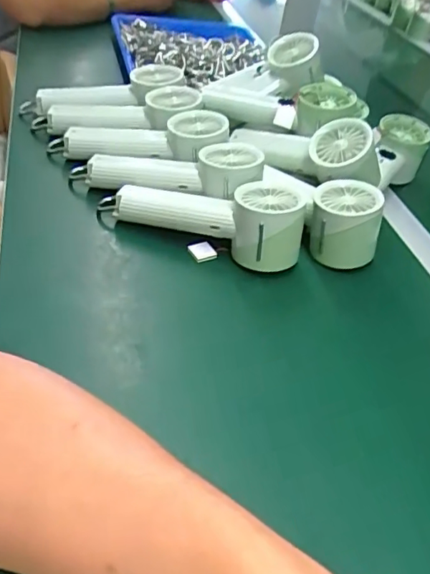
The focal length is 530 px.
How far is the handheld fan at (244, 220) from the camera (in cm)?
49.1
